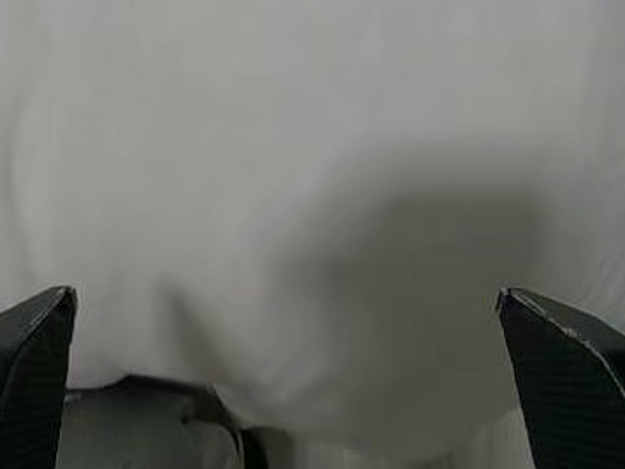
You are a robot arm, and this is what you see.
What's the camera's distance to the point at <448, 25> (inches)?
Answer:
Depth: 6.6 inches.
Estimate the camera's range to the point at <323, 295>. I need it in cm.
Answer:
Estimated at 17.8 centimetres.
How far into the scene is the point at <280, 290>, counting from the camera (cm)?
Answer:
17.5 centimetres or so.
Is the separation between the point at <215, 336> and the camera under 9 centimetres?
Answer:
no
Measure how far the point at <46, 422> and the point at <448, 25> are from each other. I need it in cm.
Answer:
My estimate is 12.4 centimetres.
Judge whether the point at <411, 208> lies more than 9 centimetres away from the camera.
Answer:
yes
